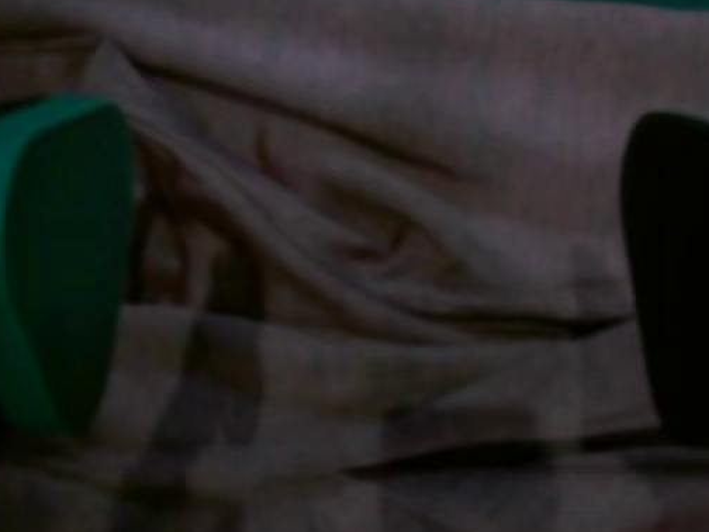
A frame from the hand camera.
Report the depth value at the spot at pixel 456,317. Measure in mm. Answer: 185 millimeters.
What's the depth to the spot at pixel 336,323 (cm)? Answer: 18.9 centimeters.
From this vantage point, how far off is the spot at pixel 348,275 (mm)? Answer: 189 millimeters.
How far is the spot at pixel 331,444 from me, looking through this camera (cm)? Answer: 18.8 centimeters.
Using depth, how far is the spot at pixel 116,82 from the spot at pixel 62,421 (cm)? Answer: 13.0 centimeters.
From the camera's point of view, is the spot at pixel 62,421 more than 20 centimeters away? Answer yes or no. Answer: No.
